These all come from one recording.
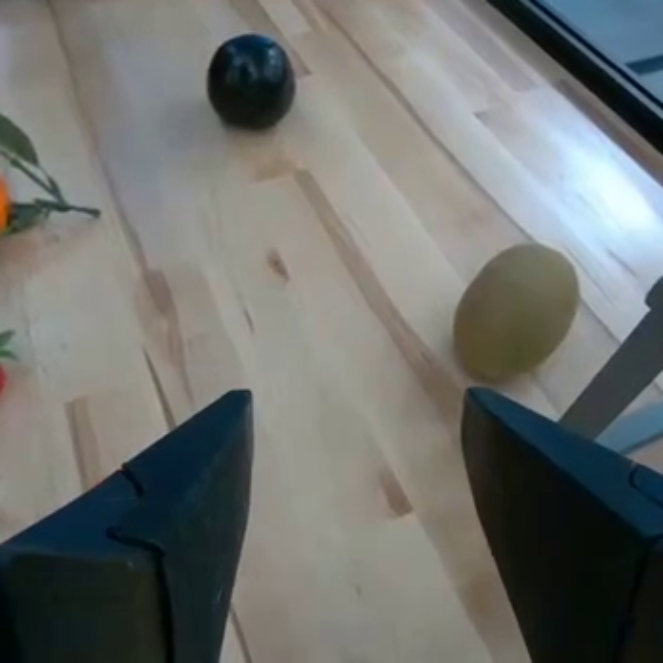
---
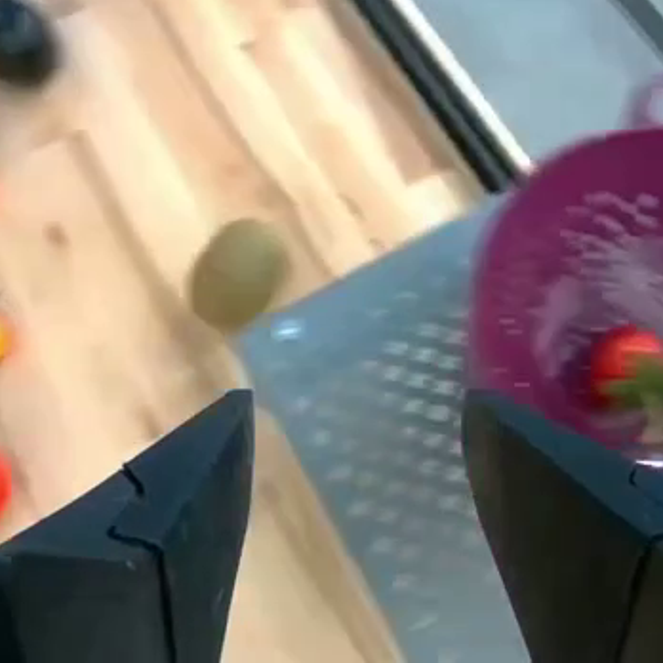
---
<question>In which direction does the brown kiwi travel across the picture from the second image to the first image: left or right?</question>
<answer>right</answer>
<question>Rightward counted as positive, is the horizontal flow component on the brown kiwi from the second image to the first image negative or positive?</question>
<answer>positive</answer>
